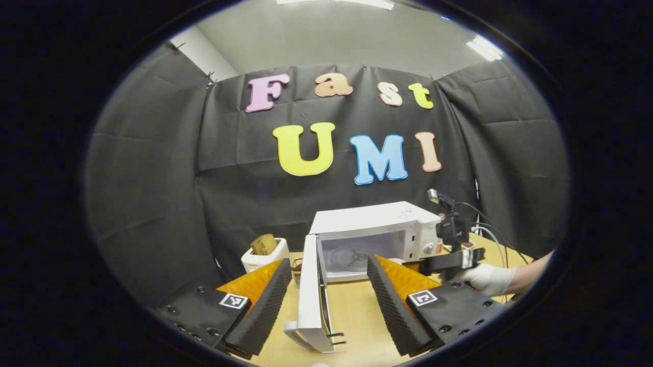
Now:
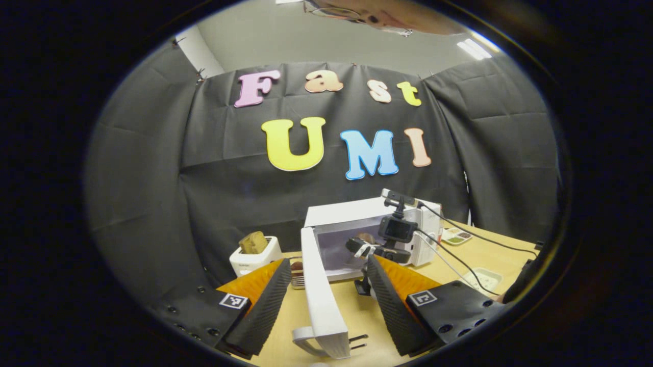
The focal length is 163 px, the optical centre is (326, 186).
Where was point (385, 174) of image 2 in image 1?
[394, 179]
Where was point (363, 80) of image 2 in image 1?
[374, 83]
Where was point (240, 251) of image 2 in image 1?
[251, 251]
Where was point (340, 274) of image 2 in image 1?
[340, 276]
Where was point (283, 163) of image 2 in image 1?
[294, 168]
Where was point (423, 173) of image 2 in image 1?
[432, 178]
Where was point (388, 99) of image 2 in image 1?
[399, 102]
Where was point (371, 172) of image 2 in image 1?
[380, 177]
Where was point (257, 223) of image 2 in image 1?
[269, 223]
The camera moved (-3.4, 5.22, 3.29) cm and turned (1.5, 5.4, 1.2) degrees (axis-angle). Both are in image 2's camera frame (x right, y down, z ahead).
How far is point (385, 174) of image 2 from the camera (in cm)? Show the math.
In image 1: (394, 179)
Lens distortion: small
Without the rotation = (394, 179) rotated by (-1.5, -5.4, -1.2) degrees = (376, 182)
Shift in x = 376 - 385 = -9 px, too small to triangulate
Depth by eye ≈ 94.2 cm
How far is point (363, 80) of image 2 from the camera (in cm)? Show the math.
In image 1: (374, 83)
Lens distortion: too large to triangulate
Depth by eye ≈ 95.6 cm
